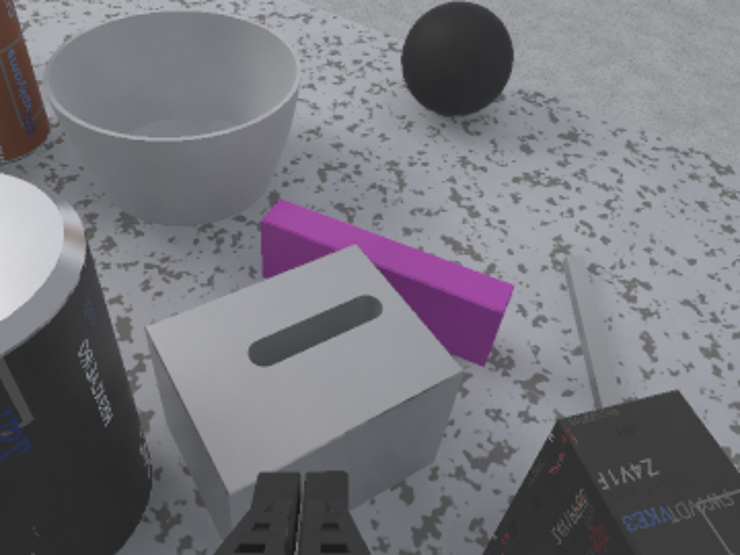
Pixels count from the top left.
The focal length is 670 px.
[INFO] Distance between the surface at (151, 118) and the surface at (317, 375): 9.3 inches
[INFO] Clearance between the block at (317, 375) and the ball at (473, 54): 6.5 inches
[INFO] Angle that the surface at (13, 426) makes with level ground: 90°
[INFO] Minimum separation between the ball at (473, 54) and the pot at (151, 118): 3.0 inches
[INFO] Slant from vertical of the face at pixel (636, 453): 90°
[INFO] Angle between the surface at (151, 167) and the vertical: 10°
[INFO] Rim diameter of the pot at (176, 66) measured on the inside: 4.5 inches
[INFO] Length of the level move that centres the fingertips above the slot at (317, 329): 2.8 inches
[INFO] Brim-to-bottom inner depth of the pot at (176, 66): 2.3 inches
